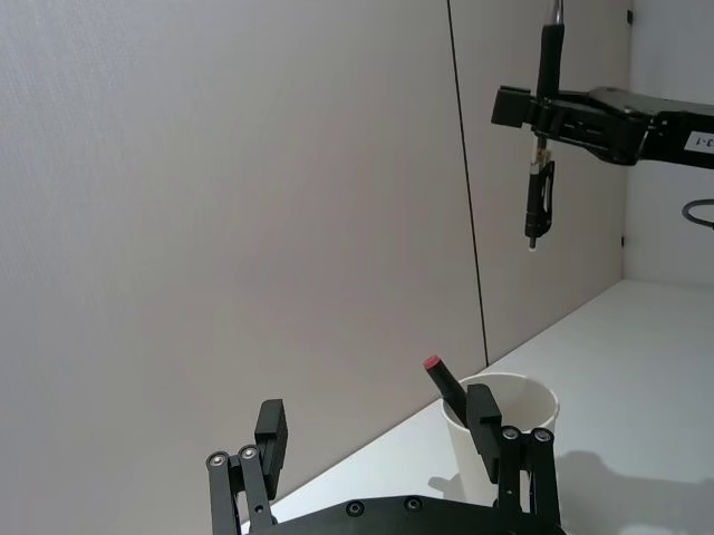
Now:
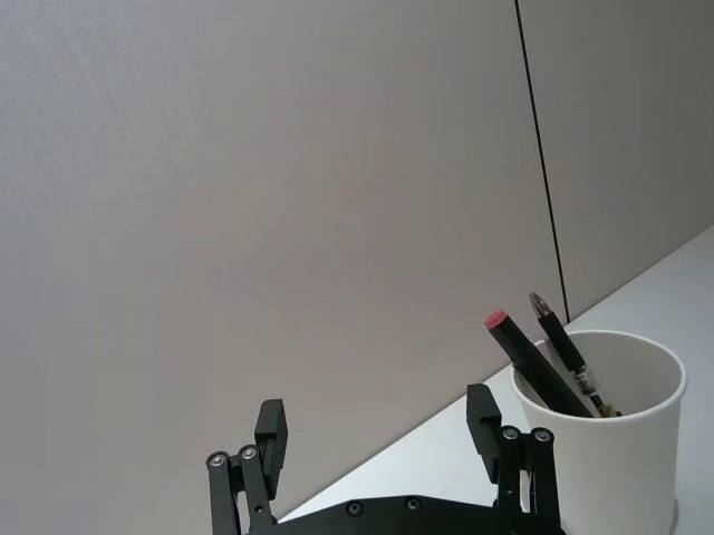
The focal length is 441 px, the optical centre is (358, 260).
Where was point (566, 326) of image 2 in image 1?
[484, 369]
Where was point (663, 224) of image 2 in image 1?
[561, 290]
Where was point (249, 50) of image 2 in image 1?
[257, 140]
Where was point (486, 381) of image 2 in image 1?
[418, 414]
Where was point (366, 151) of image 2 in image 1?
[337, 221]
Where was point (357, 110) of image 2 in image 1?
[333, 190]
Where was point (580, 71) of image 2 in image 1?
[502, 169]
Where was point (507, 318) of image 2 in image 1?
[440, 361]
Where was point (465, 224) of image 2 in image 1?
[409, 283]
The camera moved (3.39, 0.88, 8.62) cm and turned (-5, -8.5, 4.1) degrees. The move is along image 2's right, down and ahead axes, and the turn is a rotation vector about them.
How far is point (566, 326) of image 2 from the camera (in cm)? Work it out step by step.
Same point in image 1: (484, 369)
Lens distortion: small
Without the rotation = (484, 369) rotated by (5, 8.5, -4.1) degrees = (562, 322)
Parallax in x = 562 - 566 = -4 px, too small to triangulate
Estimated depth ≈ 50.1 cm
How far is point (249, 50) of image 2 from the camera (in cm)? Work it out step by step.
Same point in image 1: (257, 140)
Lens distortion: small
Without the rotation = (257, 140) rotated by (5, 8.5, -4.1) degrees = (313, 106)
Parallax in x = 313 - 249 = 64 px
Pixels from centre = 313 - 358 = -45 px
Depth = (focal length · move right - pixels from centre · move ahead) / parallax = (441 · 3.39 - (-45) · 8.62) / 64 = (1494.99 - (-387.9)) / 64 = 1882.89 / 64 = 29.4 cm
